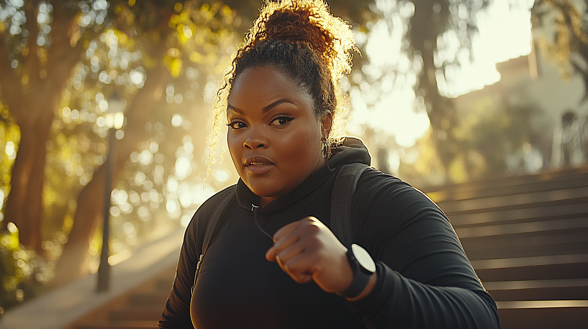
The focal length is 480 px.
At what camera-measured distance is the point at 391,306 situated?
40.1 inches

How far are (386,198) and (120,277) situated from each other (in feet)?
22.2

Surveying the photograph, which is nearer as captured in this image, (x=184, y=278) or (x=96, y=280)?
(x=184, y=278)

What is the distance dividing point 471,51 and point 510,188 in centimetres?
298

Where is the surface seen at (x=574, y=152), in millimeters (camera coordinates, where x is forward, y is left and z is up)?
(13117, -7643, 324)

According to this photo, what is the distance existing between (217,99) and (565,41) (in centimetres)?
904

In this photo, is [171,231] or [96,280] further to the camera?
[171,231]

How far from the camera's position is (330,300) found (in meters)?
1.31

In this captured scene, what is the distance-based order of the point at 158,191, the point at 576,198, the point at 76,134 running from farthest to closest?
the point at 158,191 → the point at 76,134 → the point at 576,198

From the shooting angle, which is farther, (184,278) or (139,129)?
(139,129)

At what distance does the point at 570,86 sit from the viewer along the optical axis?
33906 millimetres

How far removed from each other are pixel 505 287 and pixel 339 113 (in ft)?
12.0

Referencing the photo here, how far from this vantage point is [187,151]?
642 inches

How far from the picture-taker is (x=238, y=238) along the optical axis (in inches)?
62.1

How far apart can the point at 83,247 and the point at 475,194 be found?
8.13m

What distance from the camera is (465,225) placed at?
23.0 feet

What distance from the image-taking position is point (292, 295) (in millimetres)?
1341

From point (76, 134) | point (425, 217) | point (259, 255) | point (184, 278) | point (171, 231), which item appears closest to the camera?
point (425, 217)

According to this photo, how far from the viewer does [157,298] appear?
6461mm

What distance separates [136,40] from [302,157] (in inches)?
388

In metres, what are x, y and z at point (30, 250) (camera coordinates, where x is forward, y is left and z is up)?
(8.72, 4.76, -1.55)

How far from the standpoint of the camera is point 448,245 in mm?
1199

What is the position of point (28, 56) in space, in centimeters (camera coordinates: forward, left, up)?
(978, 539, 219)
